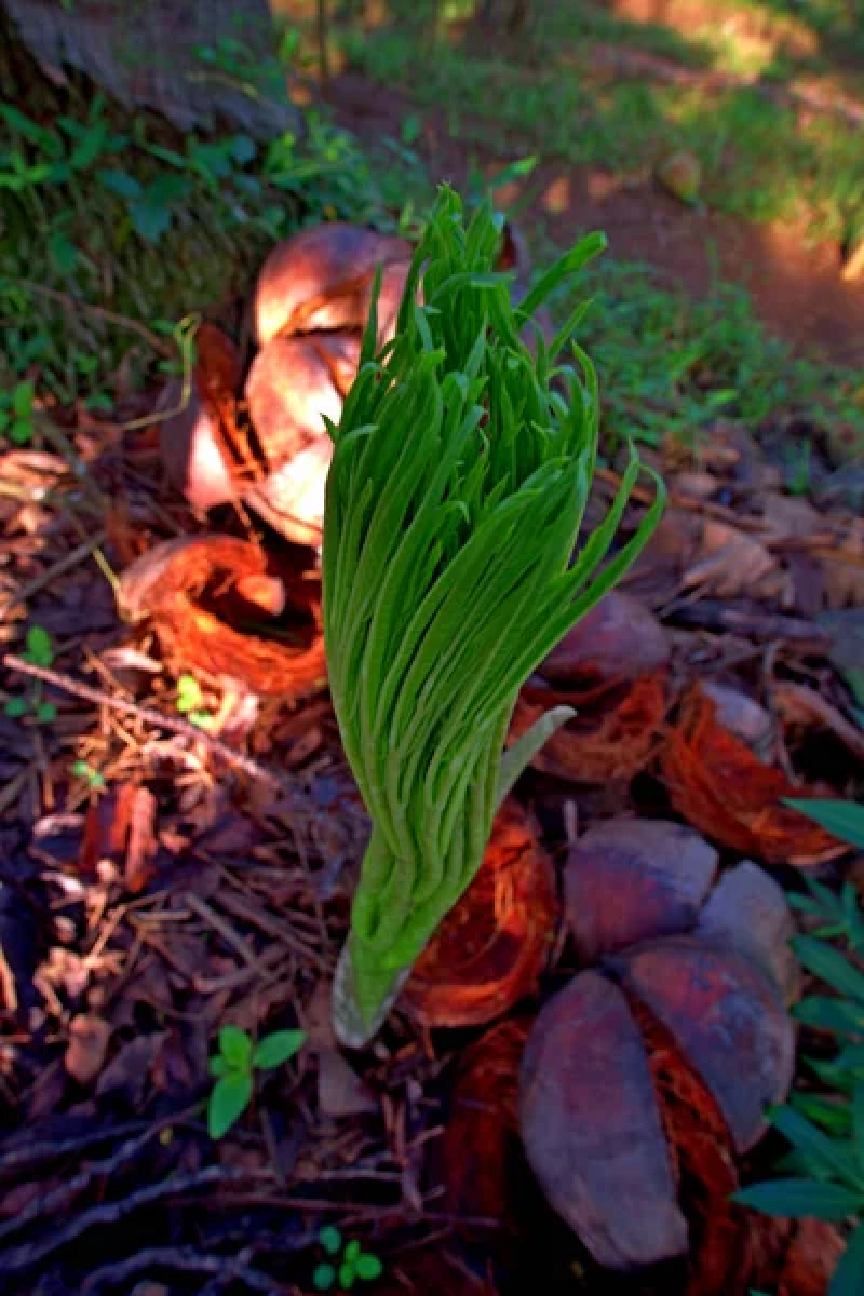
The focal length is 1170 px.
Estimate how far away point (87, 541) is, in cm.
89.8
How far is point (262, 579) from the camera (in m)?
0.784
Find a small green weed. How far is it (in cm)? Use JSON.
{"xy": [243, 1072], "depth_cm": 66.3}
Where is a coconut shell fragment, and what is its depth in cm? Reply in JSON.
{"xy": [599, 1126], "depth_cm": 59.8}
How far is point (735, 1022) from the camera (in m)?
0.620
